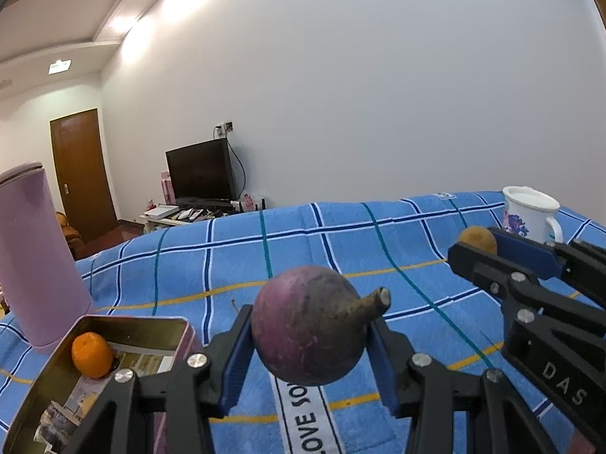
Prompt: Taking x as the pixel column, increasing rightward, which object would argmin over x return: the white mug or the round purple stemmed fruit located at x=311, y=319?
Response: the round purple stemmed fruit

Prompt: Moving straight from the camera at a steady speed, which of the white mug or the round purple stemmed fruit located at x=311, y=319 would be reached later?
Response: the white mug

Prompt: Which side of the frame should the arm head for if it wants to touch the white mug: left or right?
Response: right

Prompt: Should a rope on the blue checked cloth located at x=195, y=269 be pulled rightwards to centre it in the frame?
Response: yes

